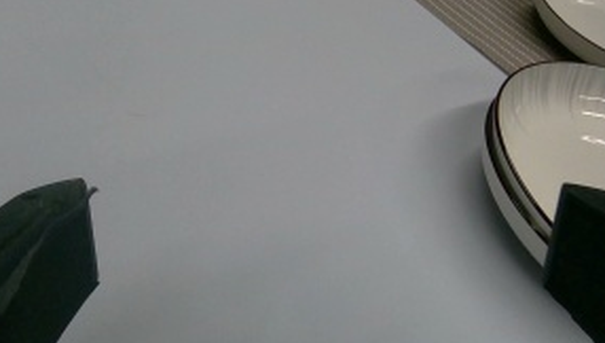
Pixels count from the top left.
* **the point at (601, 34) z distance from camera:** 44 centimeters
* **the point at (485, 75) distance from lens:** 34 centimeters
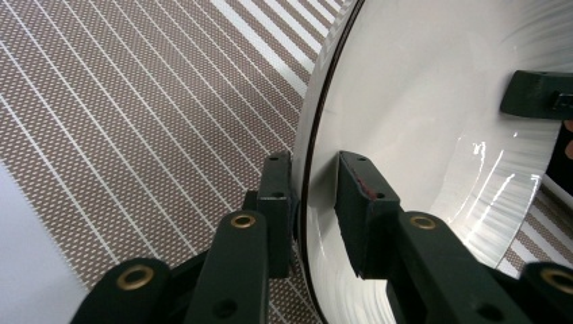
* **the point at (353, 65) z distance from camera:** 9 centimeters
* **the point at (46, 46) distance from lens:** 15 centimeters
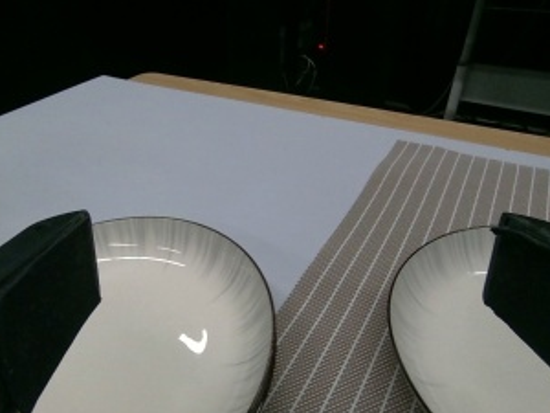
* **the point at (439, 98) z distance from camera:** 163 centimeters
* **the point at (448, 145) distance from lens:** 42 centimeters
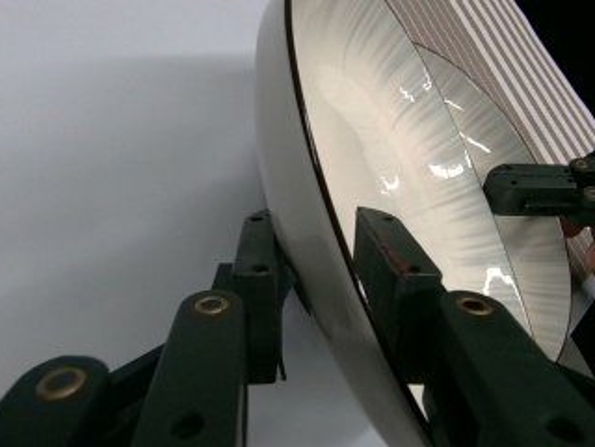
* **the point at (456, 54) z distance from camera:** 33 centimeters
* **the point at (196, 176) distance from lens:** 17 centimeters
